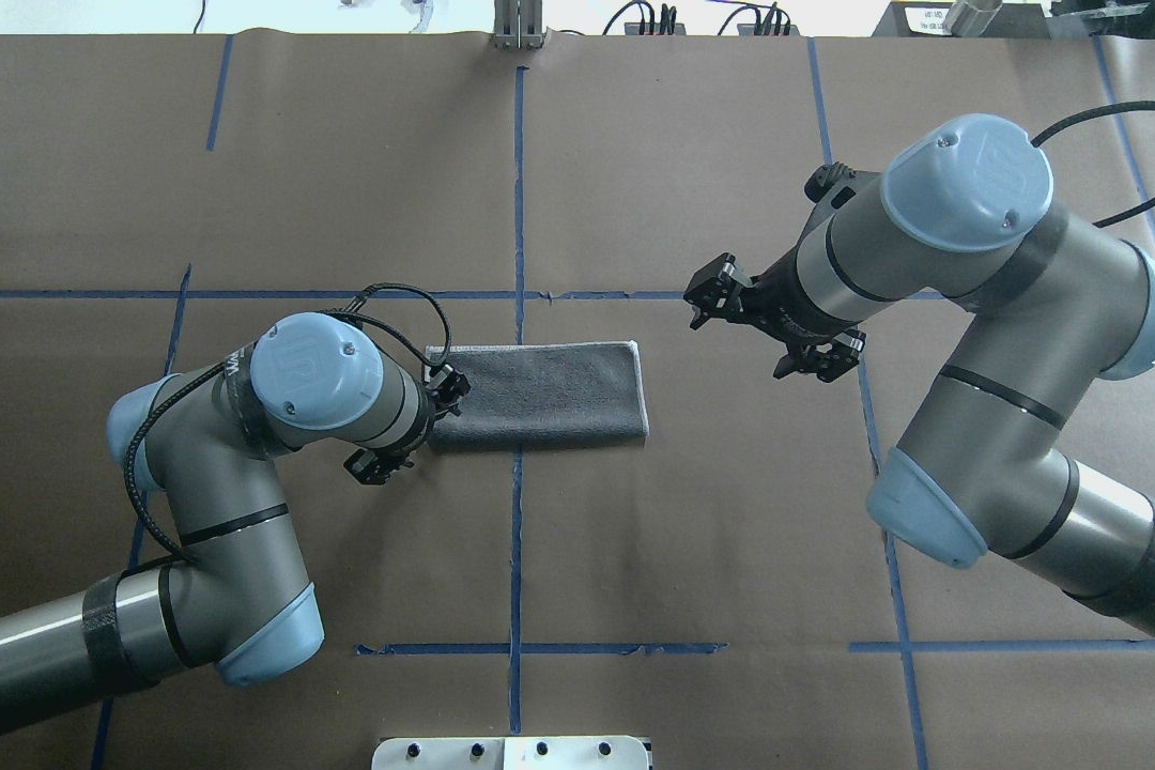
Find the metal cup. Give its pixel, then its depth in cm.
(966, 18), 106.9 cm
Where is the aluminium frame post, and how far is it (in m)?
(518, 24), 0.992 m
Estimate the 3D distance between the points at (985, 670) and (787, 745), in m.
0.22
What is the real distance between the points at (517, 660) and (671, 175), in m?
0.62
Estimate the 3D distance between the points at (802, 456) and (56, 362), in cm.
85.3
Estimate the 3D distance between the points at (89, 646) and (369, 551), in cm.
32.7
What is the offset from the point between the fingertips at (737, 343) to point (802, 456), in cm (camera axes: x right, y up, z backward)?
10.4, -11.8, -11.9
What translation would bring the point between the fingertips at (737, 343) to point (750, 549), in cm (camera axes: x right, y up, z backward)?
3.6, -21.3, -8.4
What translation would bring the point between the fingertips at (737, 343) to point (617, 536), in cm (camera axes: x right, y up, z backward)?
-10.4, -20.0, -8.6
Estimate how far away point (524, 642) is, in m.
0.76
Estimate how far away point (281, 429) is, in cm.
51.3
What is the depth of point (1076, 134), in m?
0.98
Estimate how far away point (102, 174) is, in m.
0.95
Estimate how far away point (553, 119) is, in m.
0.99
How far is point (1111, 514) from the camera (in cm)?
43.9
